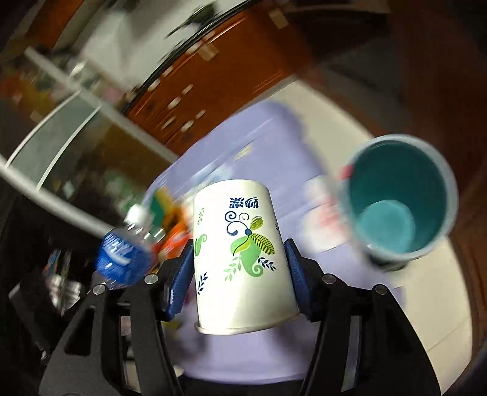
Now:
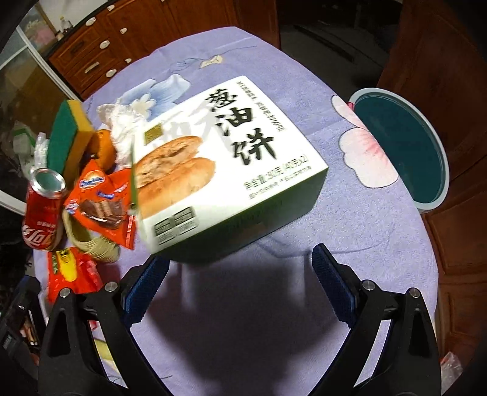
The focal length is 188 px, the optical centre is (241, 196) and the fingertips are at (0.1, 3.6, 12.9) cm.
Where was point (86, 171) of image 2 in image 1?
[176, 230]
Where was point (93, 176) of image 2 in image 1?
[180, 233]
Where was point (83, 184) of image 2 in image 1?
[174, 238]
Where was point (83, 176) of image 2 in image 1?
[174, 232]
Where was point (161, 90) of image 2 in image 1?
[217, 175]
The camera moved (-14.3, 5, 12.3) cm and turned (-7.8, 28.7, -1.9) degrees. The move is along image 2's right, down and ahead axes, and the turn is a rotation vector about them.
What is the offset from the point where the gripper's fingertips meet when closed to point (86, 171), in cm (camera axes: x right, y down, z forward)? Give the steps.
Match in image 1: (176, 230)
Lens distortion: too large to triangulate
Depth ≈ 14.9 cm
Right of the camera ≈ -16.6 cm
Down from the camera ≈ -2.6 cm
Offset = (right, down, depth) - fingertips = (-16.6, -2.6, 14.9) - (0.1, 3.6, 12.9) = (-16.7, -6.2, 2.0) cm
Would closing now pinch that exact spot? no
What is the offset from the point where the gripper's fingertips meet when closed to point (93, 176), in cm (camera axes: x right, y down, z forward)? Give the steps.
Match in image 1: (180, 233)
Lens distortion: too large to triangulate
Depth ≈ 14.8 cm
Right of the camera ≈ -15.1 cm
Down from the camera ≈ -2.0 cm
Offset = (right, down, depth) - fingertips = (-15.1, -2.0, 14.8) - (0.1, 3.6, 12.9) = (-15.2, -5.6, 1.9) cm
Would closing now pinch that exact spot? no
